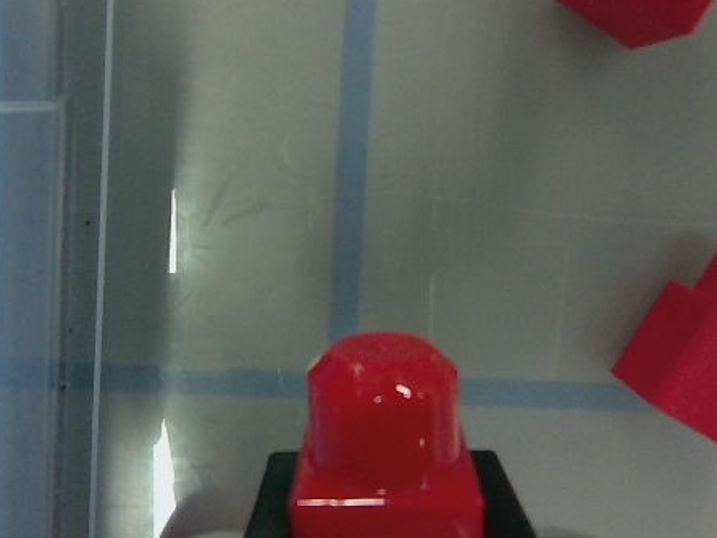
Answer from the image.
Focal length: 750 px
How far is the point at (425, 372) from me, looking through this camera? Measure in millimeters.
132 millimeters
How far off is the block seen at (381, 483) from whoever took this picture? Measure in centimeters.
13.0 centimeters
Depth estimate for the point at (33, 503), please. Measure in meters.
0.244 meters
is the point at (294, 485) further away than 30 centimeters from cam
Nope
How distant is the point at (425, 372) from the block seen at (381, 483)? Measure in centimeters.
2.0 centimeters
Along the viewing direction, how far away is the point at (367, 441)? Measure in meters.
0.130 meters
